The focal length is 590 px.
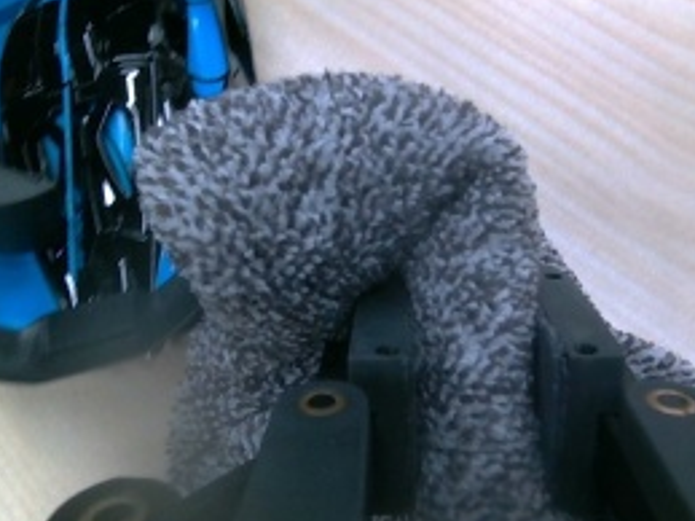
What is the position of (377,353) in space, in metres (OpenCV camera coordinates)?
(0.004, 0.011, 0.069)

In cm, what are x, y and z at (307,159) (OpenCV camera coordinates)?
(-0.5, -1.2, 7.1)

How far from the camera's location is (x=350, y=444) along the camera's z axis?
0.059 metres

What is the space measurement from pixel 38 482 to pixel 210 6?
11.3 centimetres

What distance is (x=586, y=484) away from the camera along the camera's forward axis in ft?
0.217

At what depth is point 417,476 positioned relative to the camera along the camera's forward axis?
0.070 metres

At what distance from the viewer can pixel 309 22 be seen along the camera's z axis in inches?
6.59

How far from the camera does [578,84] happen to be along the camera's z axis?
0.141m

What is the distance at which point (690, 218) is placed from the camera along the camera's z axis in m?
0.121

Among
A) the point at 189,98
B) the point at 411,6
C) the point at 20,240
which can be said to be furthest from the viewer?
the point at 411,6

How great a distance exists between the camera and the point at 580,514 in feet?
0.219

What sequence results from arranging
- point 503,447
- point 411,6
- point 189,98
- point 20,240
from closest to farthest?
point 503,447
point 20,240
point 189,98
point 411,6

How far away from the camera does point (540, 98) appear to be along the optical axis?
14.2cm

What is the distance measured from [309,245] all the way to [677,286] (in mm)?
86

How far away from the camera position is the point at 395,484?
0.223 ft

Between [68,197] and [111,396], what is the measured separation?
1.84 inches

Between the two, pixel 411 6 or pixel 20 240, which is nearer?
pixel 20 240

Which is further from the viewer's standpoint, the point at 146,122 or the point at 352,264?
the point at 146,122

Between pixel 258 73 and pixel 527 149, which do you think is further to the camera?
pixel 258 73

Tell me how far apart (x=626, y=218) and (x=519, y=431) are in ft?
0.248

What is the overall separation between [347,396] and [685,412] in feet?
0.124

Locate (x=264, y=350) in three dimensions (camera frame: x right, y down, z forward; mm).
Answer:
(-11, 13, 83)

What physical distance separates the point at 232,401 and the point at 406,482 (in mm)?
30
